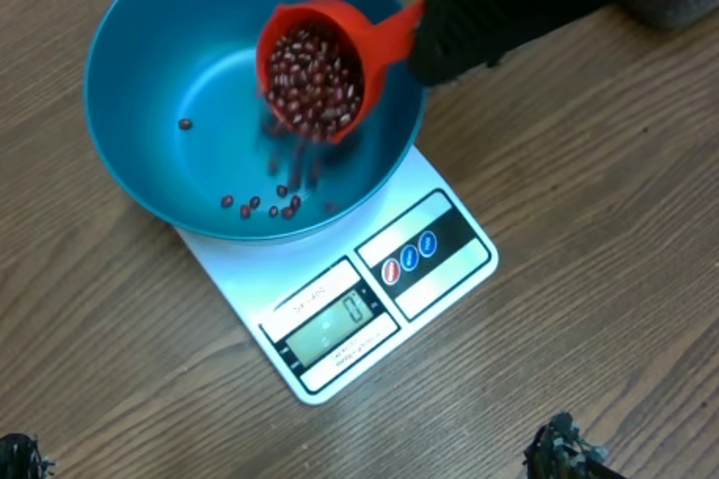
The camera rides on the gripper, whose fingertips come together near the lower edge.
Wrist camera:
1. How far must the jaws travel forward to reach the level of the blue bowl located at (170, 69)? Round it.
25 cm
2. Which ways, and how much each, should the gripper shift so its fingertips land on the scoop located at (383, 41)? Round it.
Right: 4 cm, then up: 7 cm, then forward: 17 cm
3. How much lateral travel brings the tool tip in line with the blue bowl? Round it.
Left: 7 cm
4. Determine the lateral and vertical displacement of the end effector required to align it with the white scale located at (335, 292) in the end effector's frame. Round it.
Right: 3 cm, then down: 7 cm
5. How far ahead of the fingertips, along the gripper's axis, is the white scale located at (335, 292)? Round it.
20 cm
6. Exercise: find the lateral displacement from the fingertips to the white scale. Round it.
Right: 3 cm
